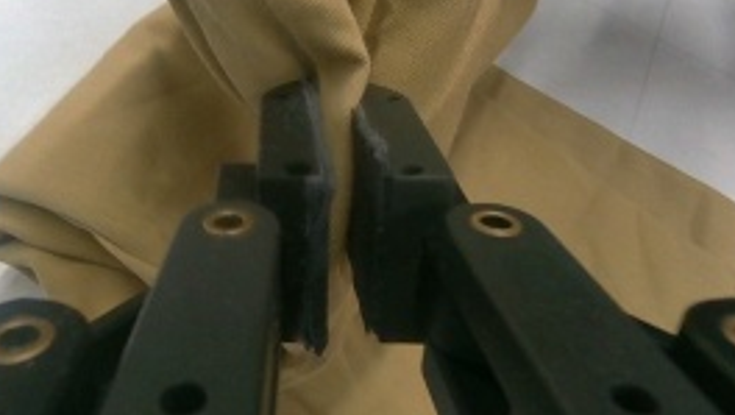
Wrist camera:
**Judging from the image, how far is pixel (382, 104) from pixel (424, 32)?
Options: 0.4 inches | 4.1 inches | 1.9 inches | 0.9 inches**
0.9 inches

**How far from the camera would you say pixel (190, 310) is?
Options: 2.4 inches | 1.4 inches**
2.4 inches

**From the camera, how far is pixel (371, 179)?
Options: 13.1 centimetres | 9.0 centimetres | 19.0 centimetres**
9.0 centimetres

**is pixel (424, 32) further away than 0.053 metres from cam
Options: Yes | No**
Yes

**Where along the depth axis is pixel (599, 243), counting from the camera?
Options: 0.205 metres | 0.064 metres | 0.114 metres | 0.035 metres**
0.205 metres

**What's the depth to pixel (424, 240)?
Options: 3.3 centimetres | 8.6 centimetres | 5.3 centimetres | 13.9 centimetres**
8.6 centimetres

